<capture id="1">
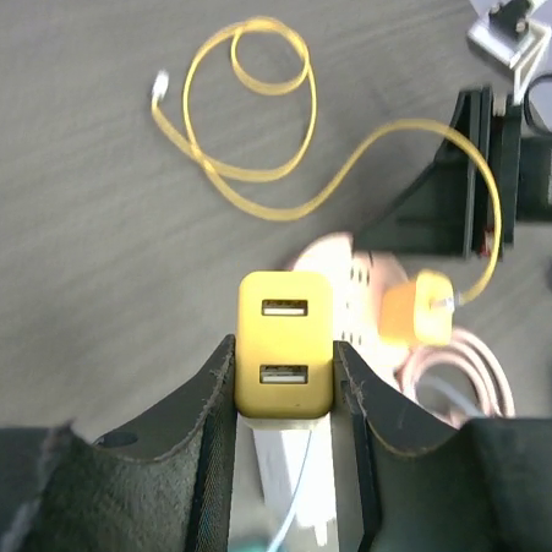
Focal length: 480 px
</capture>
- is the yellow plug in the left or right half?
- Right
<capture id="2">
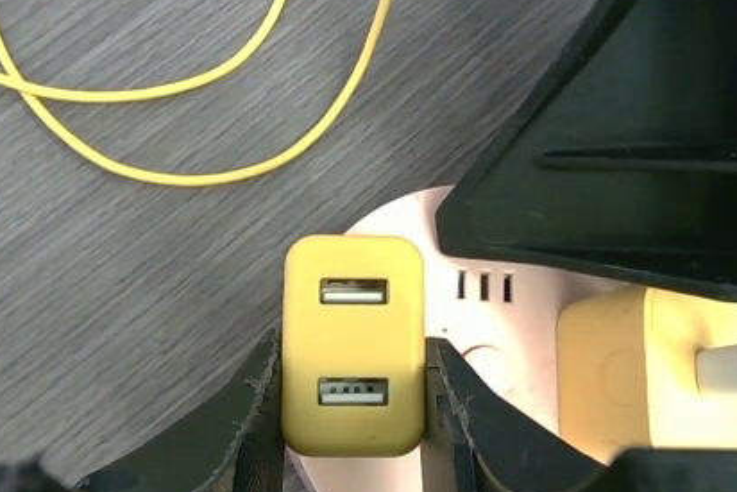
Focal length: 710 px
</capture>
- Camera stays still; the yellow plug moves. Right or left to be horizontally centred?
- Left
